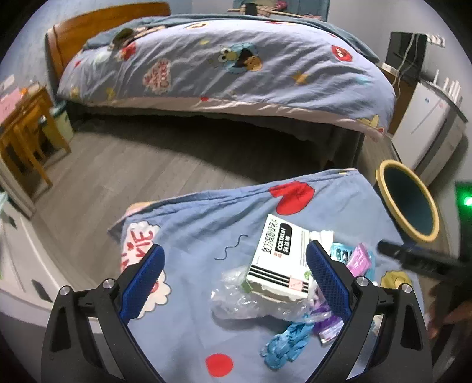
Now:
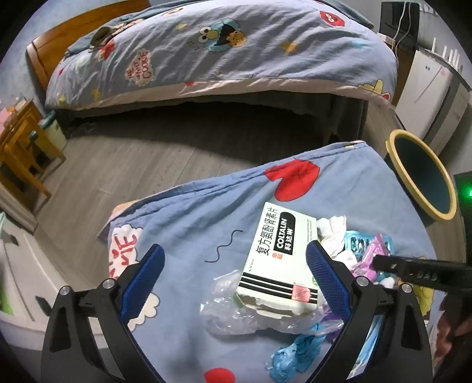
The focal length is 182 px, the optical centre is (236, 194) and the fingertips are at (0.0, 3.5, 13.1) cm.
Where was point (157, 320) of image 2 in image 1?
[167, 307]
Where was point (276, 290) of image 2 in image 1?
[277, 280]
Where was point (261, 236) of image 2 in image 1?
[265, 239]
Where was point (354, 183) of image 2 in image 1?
[344, 205]
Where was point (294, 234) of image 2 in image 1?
[291, 240]
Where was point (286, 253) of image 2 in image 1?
[284, 254]
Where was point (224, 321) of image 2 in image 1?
[232, 305]
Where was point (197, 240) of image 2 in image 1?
[208, 240]
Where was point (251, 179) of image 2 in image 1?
[257, 194]
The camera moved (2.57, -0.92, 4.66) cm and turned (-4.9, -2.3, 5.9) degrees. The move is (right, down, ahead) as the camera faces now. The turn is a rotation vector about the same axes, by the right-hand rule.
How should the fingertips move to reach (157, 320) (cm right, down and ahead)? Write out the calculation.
Match in image 1: (167, 307)
Lens distortion: too large to triangulate
Depth by eye ≈ 16.3 cm
Right of the camera ≈ -9.4 cm
Down from the camera ≈ 15.0 cm
Offset = (right, down, depth) - fingertips = (-9.4, 15.0, 16.3) - (0.0, 3.5, 13.1) = (-9.4, 11.5, 3.2) cm
Would closing now pinch that exact spot? no
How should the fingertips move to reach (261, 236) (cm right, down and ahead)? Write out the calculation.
Match in image 1: (265, 239)
Lens distortion: small
With the camera's turn undone = (265, 239) rotated by (4.9, 2.3, -5.9) degrees = (276, 220)
Parallax in y = 220 - 236 = -16 px
Pixels from centre = 220 - 194 = 26 px
Depth = (focal length · move down - pixels from centre · move ahead) / parallax = (182 · (-0.92) - 26 · 4.66) / (-16) = (-167.44 - 121.16) / (-16) = -288.6 / (-16) = 18.0 cm
Right of the camera ≈ 2.6 cm
Down from the camera ≈ 4.3 cm
Offset = (right, down, depth) - fingertips = (2.6, 4.3, 18.0) - (0.0, 3.5, 13.1) = (2.6, 0.8, 4.9) cm
Would closing now pinch that exact spot? no
